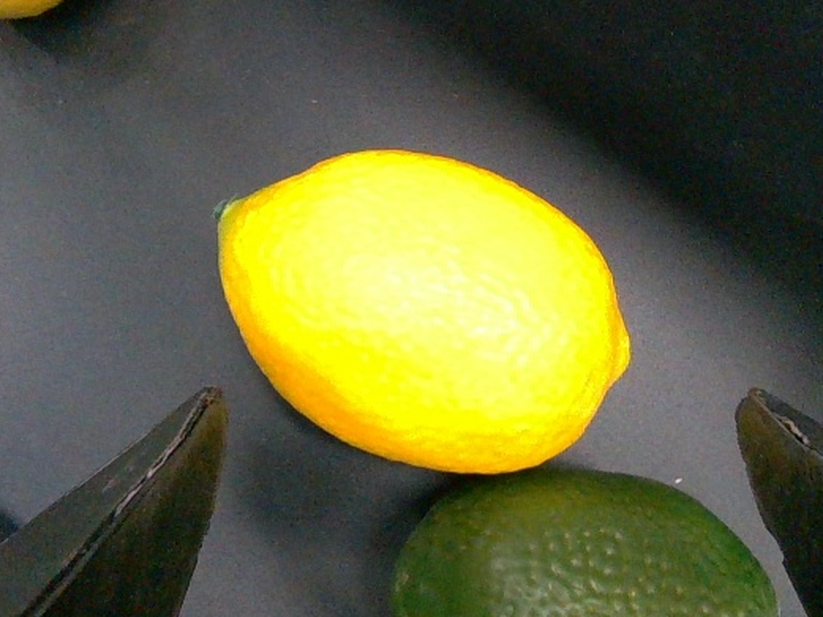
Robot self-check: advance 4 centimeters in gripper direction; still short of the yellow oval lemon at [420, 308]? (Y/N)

N

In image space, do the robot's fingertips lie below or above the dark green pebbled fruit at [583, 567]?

above

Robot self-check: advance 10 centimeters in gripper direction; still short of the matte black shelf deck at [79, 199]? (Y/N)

N

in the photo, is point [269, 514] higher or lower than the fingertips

lower

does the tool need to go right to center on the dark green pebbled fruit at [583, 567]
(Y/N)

Y

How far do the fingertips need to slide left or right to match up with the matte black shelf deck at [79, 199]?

left 104 millimeters

